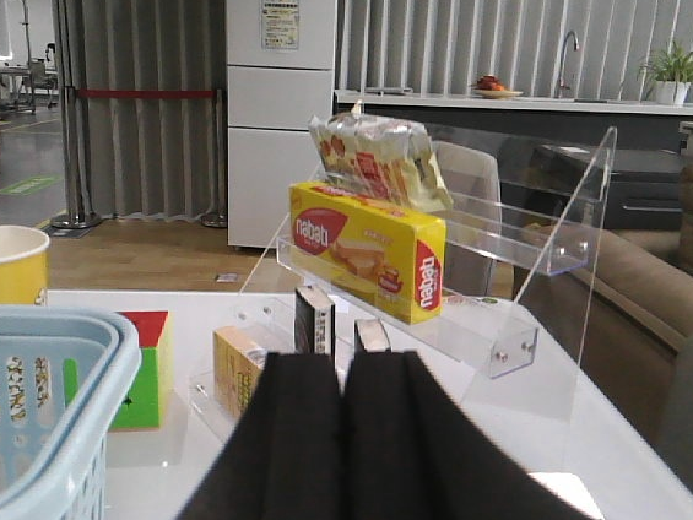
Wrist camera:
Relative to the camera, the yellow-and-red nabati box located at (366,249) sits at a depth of 56 cm.
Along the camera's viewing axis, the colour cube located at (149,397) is 61 cm out.
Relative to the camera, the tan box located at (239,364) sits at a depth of 60 cm.
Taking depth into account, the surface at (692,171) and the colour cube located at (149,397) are 154 cm apart.
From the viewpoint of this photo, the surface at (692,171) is 161 cm away.
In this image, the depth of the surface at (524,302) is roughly 46 cm.
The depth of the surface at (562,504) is 7 cm.
